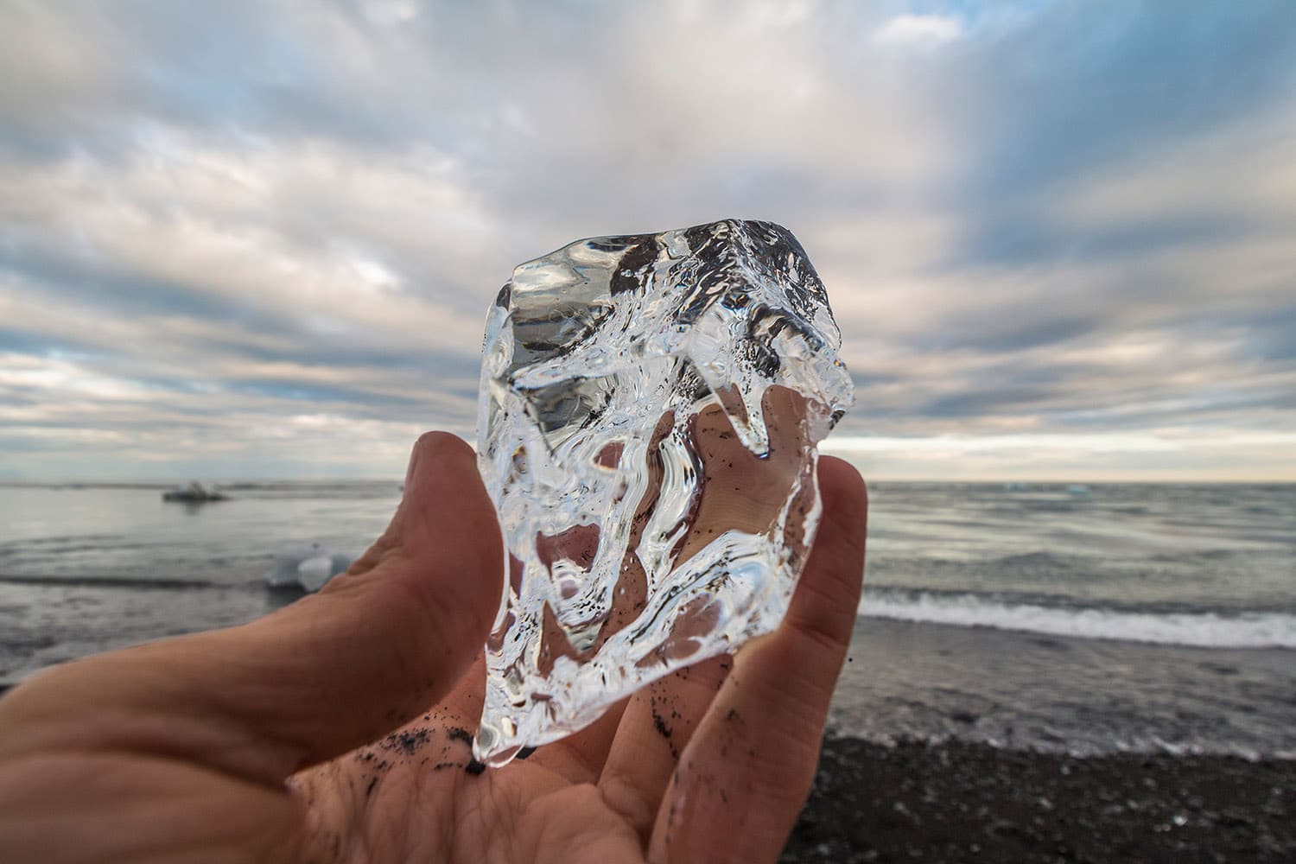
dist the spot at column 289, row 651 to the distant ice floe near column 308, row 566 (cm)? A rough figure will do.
I get 381 centimetres.

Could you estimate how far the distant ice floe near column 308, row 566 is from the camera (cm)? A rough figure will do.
401 centimetres.

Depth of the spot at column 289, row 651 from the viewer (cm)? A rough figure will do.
It's 58 centimetres away.

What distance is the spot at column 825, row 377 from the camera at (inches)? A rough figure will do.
I'd estimate 30 inches.

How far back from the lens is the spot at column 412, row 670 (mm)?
Maybe 628 millimetres.

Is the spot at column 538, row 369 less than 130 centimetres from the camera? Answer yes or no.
yes

